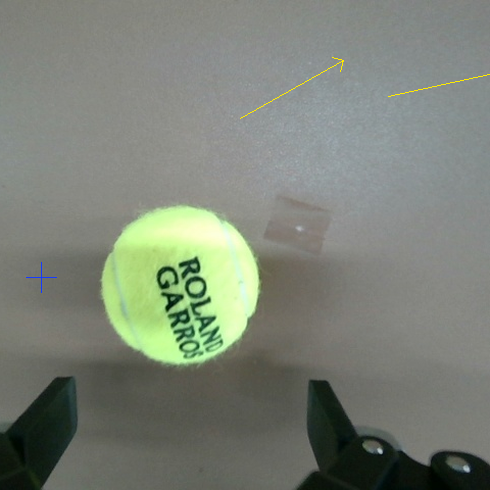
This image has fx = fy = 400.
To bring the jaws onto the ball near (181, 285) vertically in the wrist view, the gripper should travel 47 mm up.
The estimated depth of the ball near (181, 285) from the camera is 145 mm.
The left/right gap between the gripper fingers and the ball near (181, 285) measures 4 mm left.
